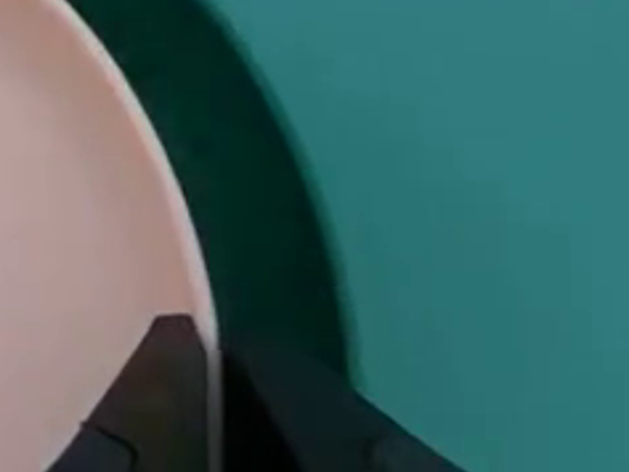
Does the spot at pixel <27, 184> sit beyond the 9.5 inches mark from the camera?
nope

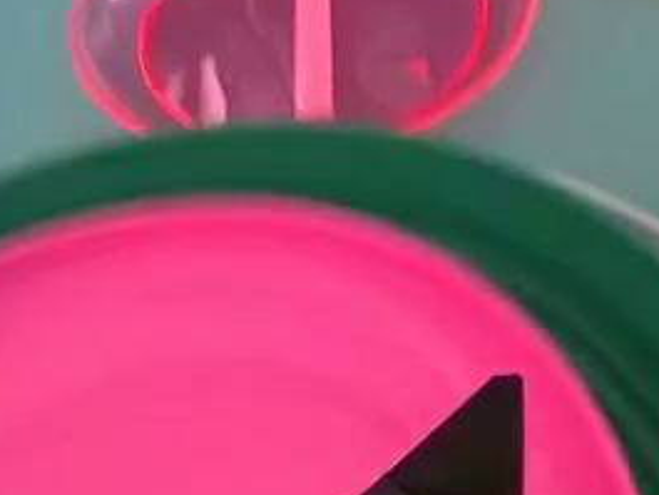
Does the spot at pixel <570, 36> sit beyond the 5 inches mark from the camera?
yep

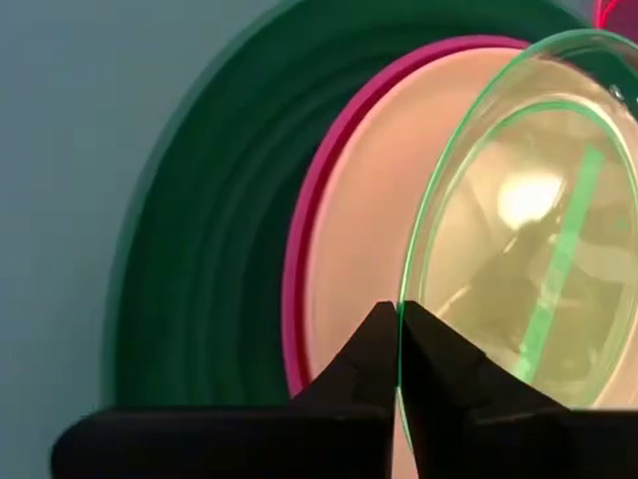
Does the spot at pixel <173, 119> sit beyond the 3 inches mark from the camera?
yep

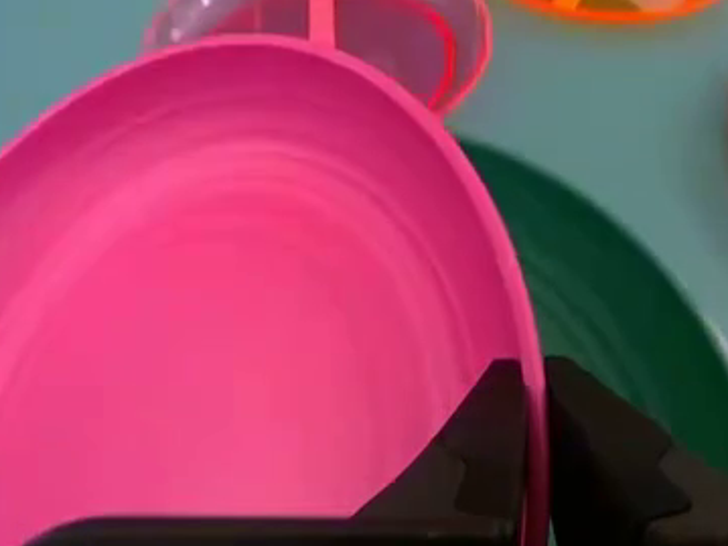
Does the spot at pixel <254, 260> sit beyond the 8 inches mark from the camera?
nope

